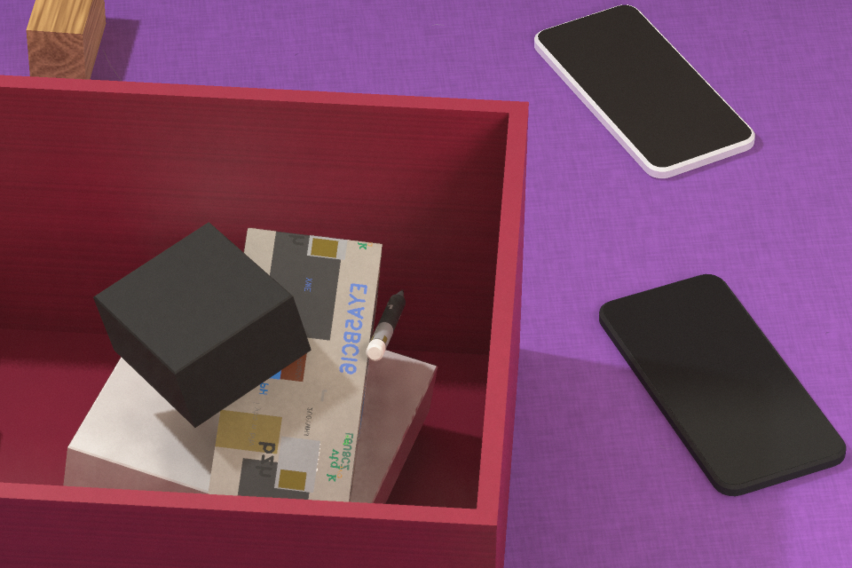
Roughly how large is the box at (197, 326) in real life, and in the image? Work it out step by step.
Physical size ~ 8.3 cm
Edges: (134, 369), (271, 277)
Size in the image = sqrt((271 - 134)**2 + (369 - 277)**2) = 165 px
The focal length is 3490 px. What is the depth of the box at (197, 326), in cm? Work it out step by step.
Distance from the camera = focal length * physical size / size in the image = 3490 * 8.3 / 165 = 175.6 cm
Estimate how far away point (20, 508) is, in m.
1.555
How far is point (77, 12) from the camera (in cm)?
202.6
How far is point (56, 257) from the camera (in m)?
1.844
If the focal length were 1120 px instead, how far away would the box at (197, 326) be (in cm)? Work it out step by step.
Distance from the camera = focal length * physical size / size in the image = 1120 * 8.3 / 165 = 56.3 cm
